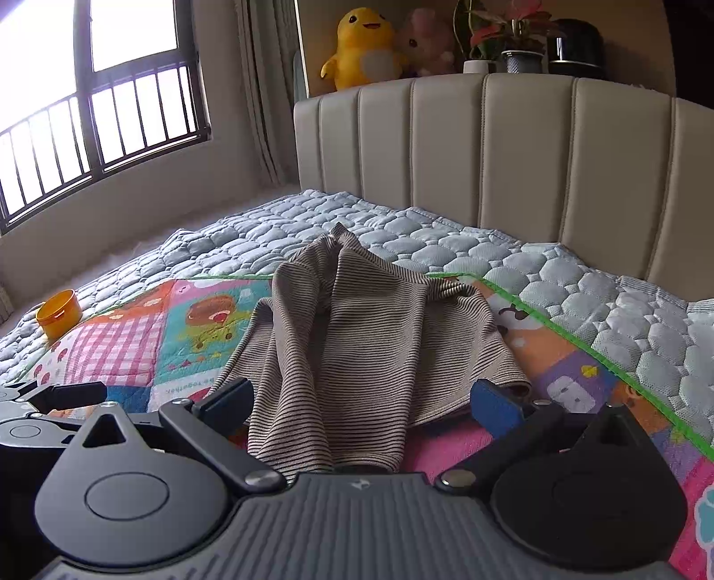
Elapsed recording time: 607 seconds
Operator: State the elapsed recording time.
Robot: 607 seconds
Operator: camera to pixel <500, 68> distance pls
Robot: About 0.752 m
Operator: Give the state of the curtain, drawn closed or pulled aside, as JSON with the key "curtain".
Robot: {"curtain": "pulled aside"}
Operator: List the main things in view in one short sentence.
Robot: There is a striped garment, a colourful mat, a pale quilted bed cover, a padded headboard, an orange container, a yellow plush toy, a pink plush toy and a potted plant.
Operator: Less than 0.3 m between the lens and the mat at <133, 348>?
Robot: No
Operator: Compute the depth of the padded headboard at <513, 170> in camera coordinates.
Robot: About 0.562 m
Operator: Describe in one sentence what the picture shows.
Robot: A striped garment lies on a colourful patchwork mat on a bed, with dark gripper parts in the foreground.
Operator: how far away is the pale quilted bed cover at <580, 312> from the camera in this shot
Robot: About 0.395 m
